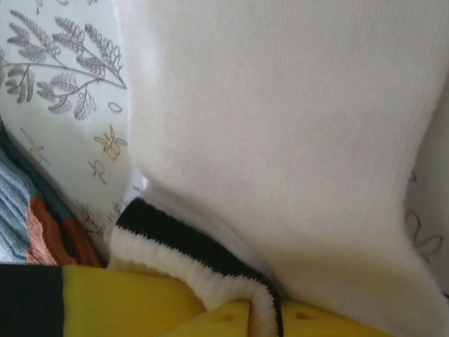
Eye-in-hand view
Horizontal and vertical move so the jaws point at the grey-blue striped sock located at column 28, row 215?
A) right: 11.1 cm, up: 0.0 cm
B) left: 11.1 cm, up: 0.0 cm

B) left: 11.1 cm, up: 0.0 cm

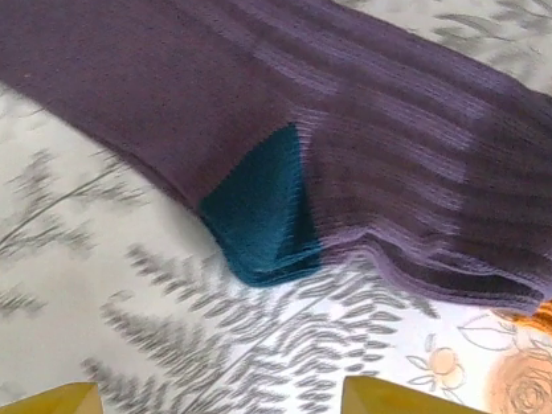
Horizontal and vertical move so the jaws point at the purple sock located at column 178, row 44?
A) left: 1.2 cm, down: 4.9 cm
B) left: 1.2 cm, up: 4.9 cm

B) left: 1.2 cm, up: 4.9 cm

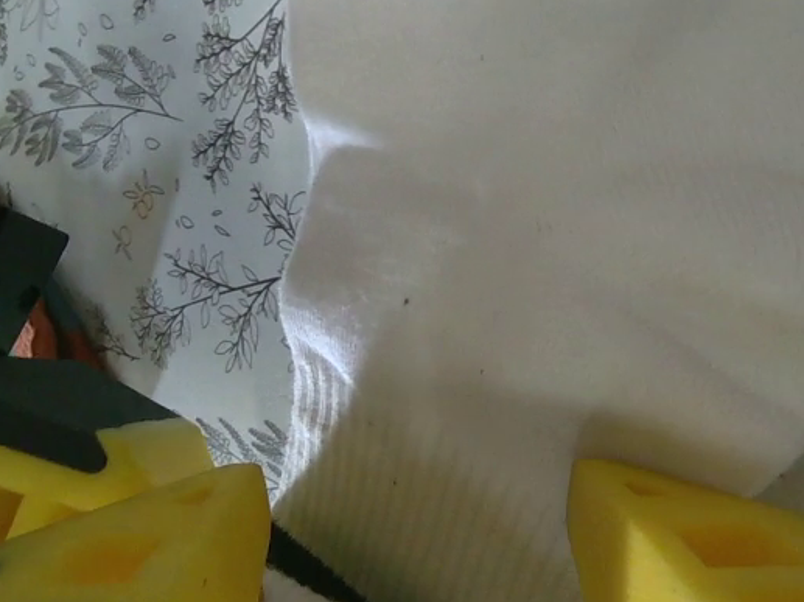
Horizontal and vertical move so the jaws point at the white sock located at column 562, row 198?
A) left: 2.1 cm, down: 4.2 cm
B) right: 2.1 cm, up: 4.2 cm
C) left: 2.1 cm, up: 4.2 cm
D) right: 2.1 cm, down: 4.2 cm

B) right: 2.1 cm, up: 4.2 cm

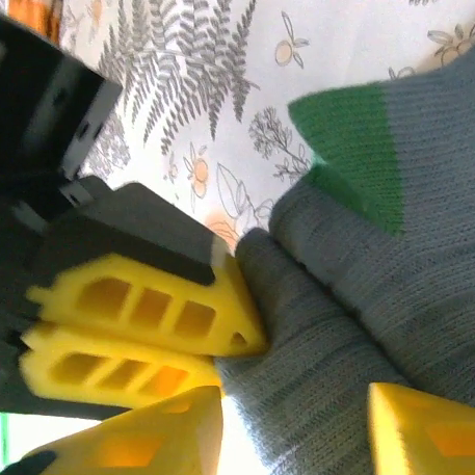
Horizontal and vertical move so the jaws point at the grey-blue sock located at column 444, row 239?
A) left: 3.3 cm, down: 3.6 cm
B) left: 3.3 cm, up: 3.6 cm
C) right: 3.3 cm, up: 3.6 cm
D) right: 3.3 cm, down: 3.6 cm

C) right: 3.3 cm, up: 3.6 cm

